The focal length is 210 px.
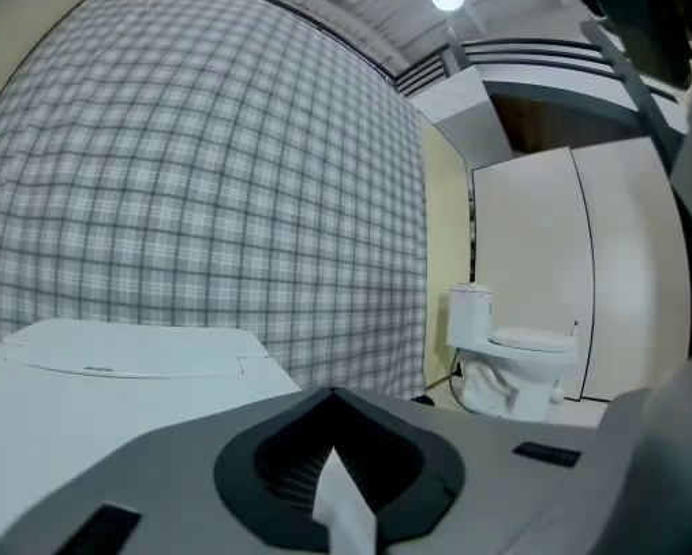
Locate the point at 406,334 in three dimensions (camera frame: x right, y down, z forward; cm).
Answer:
(27.5, 25.8, 90.6)

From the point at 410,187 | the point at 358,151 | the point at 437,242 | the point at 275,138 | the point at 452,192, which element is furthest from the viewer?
the point at 452,192

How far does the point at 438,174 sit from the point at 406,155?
371 millimetres

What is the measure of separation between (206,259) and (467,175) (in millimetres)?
1967

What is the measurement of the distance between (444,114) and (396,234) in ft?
6.508

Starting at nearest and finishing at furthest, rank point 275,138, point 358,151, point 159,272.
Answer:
point 159,272, point 275,138, point 358,151

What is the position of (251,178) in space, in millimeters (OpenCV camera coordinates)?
(-238, -254, 466)

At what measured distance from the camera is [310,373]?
1.898 ft

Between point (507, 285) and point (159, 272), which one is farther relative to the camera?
point (507, 285)

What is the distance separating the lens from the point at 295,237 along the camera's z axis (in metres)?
0.553

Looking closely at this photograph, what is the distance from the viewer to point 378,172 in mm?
798

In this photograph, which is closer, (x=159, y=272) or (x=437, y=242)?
(x=159, y=272)

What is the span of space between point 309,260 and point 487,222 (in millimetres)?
1631

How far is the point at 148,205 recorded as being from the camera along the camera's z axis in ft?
1.039

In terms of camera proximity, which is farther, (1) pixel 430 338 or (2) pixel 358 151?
(1) pixel 430 338

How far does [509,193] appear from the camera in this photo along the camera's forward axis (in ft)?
4.469

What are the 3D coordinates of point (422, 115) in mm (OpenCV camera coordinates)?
(516, -1070, 1123)

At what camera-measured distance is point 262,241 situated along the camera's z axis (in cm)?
49.0

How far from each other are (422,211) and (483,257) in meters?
0.875

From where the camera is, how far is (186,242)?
1.219 ft

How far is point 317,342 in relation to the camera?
0.597 metres

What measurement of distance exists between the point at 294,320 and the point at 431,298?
0.803 meters

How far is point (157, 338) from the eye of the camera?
0.245 m
